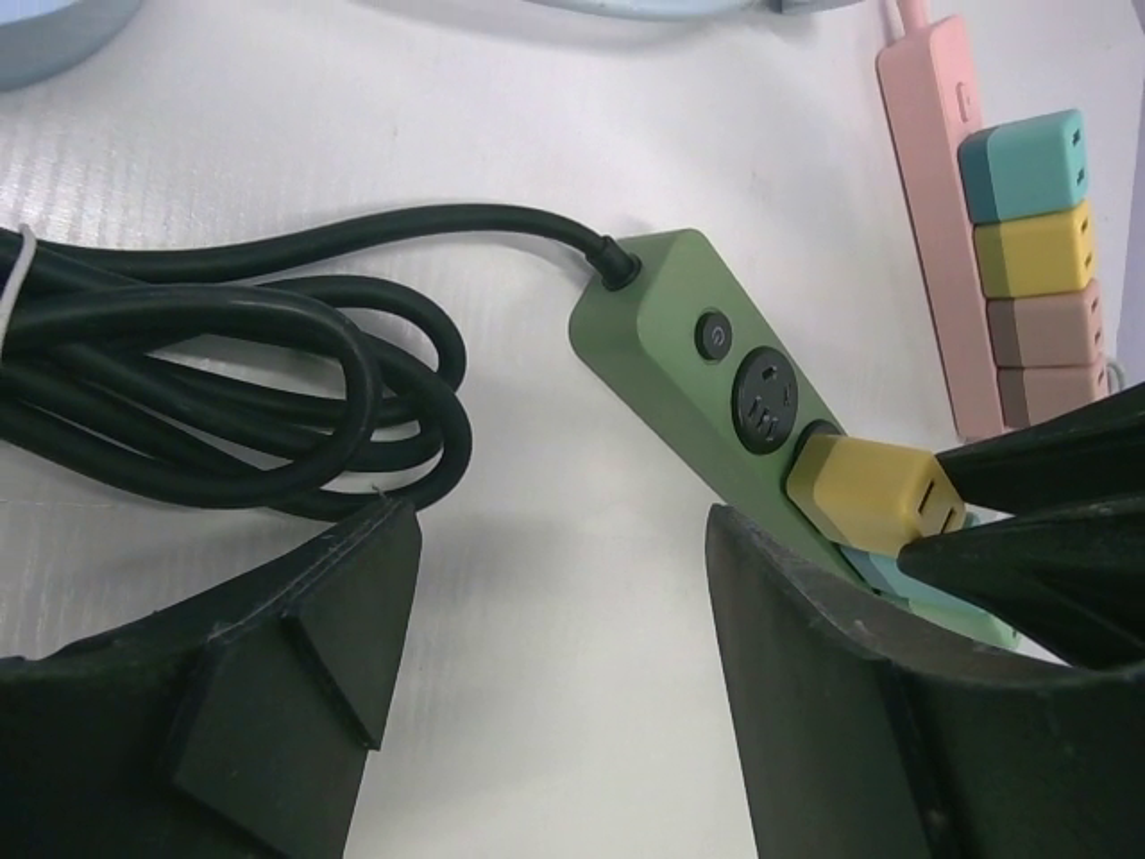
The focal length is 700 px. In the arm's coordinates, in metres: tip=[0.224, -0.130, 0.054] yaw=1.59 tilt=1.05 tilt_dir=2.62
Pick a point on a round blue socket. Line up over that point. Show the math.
Round blue socket: pixel (49, 36)
Where the gripper would land: (437, 488)
Gap right in the picture ≈ -0.082 m
Gap up in the picture ≈ 0.085 m
Picture right, in the arm's axes = (cos(yaw), sin(yaw)) = (cos(1.59), sin(1.59)) = (-0.019, 1.000)
Picture up, in the arm's axes = (-sin(yaw), cos(yaw)) = (-1.000, -0.019)
Move = gap right × picture right + gap up × picture up = -0.082 × (-0.019, 1.000) + 0.085 × (-1.000, -0.019) = (-0.083, -0.084) m
New position = tip + move = (0.224, -0.130) + (-0.083, -0.084) = (0.141, -0.214) m
Length of the move = √((-0.083)² + (-0.084)²) = 0.118 m
Already lined up (within 0.02 m)? 0.118 ≥ 0.02, so no
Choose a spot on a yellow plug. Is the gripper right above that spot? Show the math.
Yellow plug: pixel (877, 496)
Where the gripper would land: (437, 488)
Gap right in the picture ≈ 0.122 m
Gap up in the picture ≈ -0.006 m
Picture right, in the arm's axes = (cos(yaw), sin(yaw)) = (cos(1.59), sin(1.59)) = (-0.019, 1.000)
Picture up, in the arm's axes = (-sin(yaw), cos(yaw)) = (-1.000, -0.019)
Move = gap right × picture right + gap up × picture up = 0.122 × (-0.019, 1.000) + (-0.006) × (-1.000, -0.019) = (0.004, 0.122) m
New position = tip + move = (0.224, -0.130) + (0.004, 0.122) = (0.228, -0.008) m
Length of the move = √(0.004² + 0.122²) = 0.122 m
Lined up (within 0.02 m)? 0.122 ≥ 0.02, so no
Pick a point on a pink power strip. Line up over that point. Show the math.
Pink power strip: pixel (927, 79)
Where the gripper would land: (437, 488)
Gap right in the picture ≈ 0.245 m
Gap up in the picture ≈ 0.173 m
Picture right, in the arm's axes = (cos(yaw), sin(yaw)) = (cos(1.59), sin(1.59)) = (-0.019, 1.000)
Picture up, in the arm's axes = (-sin(yaw), cos(yaw)) = (-1.000, -0.019)
Move = gap right × picture right + gap up × picture up = 0.245 × (-0.019, 1.000) + 0.173 × (-1.000, -0.019) = (-0.178, 0.242) m
New position = tip + move = (0.224, -0.130) + (-0.178, 0.242) = (0.046, 0.112) m
Length of the move = √((-0.178)² + 0.242²) = 0.300 m
Already lined up (within 0.02 m)? 0.300 ≥ 0.02, so no
